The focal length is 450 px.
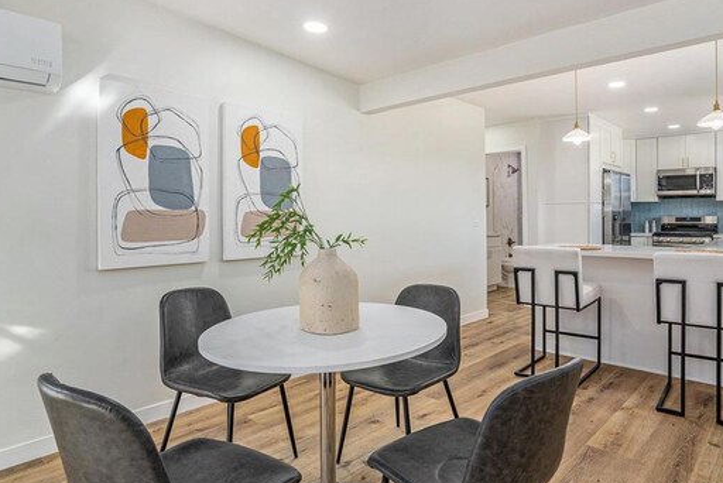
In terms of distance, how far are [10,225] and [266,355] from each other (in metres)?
1.63

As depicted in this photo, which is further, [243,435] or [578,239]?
[578,239]

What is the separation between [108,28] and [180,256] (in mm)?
1317

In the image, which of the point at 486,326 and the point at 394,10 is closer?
the point at 394,10

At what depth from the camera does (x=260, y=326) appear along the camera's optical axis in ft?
6.21

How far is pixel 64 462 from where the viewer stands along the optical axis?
1192mm

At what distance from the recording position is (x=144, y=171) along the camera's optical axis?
2.66 m

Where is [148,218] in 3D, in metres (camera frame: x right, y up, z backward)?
(-1.21, 0.14, -2.68)

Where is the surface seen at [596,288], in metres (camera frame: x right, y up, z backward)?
(1.82, -0.36, -3.41)

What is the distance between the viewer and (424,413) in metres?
2.84

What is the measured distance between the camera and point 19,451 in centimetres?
233

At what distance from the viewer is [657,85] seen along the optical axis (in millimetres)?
4240

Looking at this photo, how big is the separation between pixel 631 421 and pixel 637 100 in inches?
147

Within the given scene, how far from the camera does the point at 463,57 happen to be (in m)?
3.30

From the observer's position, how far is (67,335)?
97.0 inches

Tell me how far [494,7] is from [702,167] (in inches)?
224

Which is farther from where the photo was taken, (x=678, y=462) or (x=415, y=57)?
(x=415, y=57)

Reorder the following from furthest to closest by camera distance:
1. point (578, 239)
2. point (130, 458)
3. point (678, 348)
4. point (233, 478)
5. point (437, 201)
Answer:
point (578, 239) > point (437, 201) > point (678, 348) > point (233, 478) > point (130, 458)

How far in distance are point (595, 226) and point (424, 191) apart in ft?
8.79

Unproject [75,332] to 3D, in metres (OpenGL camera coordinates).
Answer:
(-1.48, -0.47, -2.49)

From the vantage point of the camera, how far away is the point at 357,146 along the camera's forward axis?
3.99 metres

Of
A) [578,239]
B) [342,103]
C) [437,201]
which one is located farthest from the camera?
[578,239]

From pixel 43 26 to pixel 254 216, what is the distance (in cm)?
149
